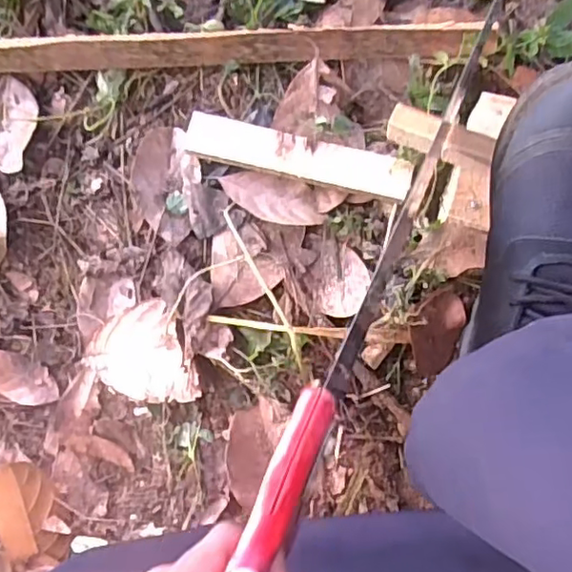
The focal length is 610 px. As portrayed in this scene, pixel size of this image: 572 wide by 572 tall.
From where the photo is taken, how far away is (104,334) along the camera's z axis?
0.514 metres

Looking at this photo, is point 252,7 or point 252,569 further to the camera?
point 252,7

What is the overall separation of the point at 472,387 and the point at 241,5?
381mm

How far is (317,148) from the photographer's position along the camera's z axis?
0.478 m

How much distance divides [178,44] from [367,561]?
0.431 meters

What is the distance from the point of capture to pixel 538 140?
1.047ft

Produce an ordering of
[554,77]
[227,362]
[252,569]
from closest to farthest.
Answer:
[252,569], [554,77], [227,362]

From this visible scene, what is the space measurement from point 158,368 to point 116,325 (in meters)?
0.053

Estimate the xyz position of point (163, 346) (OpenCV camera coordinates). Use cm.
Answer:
(-10.0, 5.0, 49.7)

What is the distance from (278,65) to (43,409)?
0.356 metres

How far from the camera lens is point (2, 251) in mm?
525

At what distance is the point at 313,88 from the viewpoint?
0.479 metres

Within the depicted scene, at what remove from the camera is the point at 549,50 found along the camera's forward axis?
17.44 inches

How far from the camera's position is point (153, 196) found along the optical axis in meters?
0.502

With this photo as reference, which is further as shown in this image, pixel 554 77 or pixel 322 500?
pixel 322 500

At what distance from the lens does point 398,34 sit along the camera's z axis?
0.469 meters

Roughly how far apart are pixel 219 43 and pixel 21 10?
191mm

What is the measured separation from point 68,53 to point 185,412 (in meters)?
0.313

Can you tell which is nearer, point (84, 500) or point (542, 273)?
point (542, 273)

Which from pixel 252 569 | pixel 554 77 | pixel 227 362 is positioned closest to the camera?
pixel 252 569

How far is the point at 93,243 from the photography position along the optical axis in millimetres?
522

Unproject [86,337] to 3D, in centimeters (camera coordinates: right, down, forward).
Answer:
(-17.1, 4.4, 52.1)

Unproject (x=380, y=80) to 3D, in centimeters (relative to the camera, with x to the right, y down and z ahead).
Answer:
(7.6, -16.5, 48.9)
